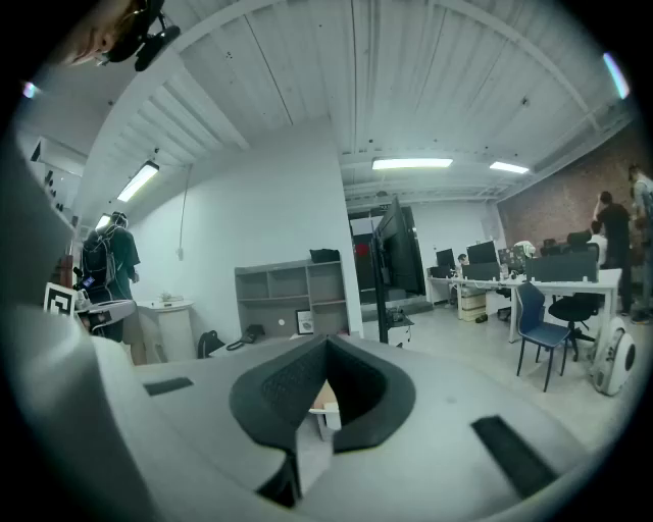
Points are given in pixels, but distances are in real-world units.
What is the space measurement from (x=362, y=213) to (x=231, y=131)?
343.6cm

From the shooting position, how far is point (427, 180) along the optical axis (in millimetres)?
2576

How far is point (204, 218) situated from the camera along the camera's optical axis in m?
1.381

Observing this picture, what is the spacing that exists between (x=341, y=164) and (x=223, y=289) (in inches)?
85.65

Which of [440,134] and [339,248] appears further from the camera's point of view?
[440,134]

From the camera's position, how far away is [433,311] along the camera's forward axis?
10.078ft

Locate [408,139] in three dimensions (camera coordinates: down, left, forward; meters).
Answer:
(-1.669, -1.157, 1.706)

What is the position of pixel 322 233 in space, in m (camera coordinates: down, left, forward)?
(-0.179, 0.036, 1.218)

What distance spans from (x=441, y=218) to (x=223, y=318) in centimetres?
492.7

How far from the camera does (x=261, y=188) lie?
1329mm

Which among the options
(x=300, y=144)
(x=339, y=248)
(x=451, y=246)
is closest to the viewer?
(x=339, y=248)

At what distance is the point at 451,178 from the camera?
98.91 inches

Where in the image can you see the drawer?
[323, 401]

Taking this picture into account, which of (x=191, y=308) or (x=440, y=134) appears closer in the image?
(x=191, y=308)

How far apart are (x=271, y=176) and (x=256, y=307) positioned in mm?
1222

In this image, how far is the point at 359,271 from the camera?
413.6 cm

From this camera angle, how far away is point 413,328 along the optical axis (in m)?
2.417

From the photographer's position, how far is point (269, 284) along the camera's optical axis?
111.5 centimetres
